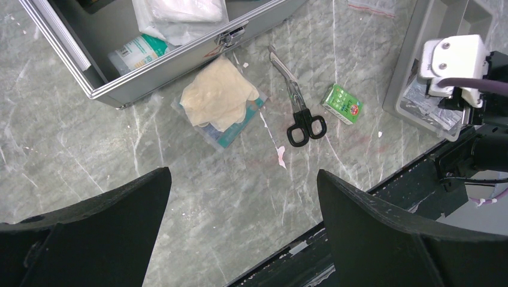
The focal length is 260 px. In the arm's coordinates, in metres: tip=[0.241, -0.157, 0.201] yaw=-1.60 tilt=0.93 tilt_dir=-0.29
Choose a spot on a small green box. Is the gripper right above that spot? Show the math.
Small green box: pixel (342, 104)
Where the gripper would land: (200, 158)
Gap right in the picture ≈ 0.195 m
Gap up in the picture ≈ 0.076 m
Picture right, in the arm's axes = (cos(yaw), sin(yaw)) = (cos(-1.60), sin(-1.60)) = (-0.029, -1.000)
Picture up, in the arm's axes = (-sin(yaw), cos(yaw)) = (1.000, -0.029)
Move = gap right × picture right + gap up × picture up = 0.195 × (-0.029, -1.000) + 0.076 × (1.000, -0.029) = (0.070, -0.197) m
Goal = tip + move = (0.241, -0.157) + (0.070, -0.197) = (0.311, -0.354) m
Length of the move = √(0.070² + (-0.197)²) = 0.209 m
Lined up (within 0.02 m)? 0.209 ≥ 0.02, so no
